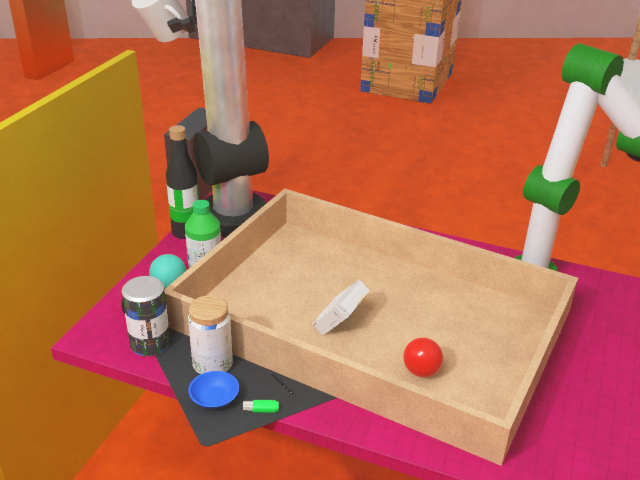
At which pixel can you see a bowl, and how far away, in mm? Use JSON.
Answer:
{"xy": [213, 389], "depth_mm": 1188}

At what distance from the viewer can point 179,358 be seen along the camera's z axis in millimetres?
1250

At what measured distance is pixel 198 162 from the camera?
1523mm

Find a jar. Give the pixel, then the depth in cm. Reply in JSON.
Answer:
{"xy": [210, 334], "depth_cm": 116.1}

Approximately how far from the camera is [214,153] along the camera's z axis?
4.741 ft

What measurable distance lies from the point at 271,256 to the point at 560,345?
0.56 m

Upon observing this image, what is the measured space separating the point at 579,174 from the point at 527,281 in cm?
187.9

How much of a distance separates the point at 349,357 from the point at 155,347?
1.043 feet

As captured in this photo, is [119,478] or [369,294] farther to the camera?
[119,478]

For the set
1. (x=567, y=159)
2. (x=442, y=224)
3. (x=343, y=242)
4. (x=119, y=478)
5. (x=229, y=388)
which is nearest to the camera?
(x=229, y=388)

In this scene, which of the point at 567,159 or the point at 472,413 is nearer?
the point at 472,413

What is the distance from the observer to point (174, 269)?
136.2 centimetres

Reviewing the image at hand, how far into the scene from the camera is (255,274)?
1440 mm

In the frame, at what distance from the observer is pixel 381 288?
4.636 ft

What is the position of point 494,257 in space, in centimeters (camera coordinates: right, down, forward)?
(31.7, 3.2, 138.3)

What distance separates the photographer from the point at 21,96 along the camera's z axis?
141.70 inches

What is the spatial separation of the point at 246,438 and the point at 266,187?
1251 millimetres

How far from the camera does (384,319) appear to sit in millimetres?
1340

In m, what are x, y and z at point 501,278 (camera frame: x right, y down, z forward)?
(0.333, 0.071, 1.398)
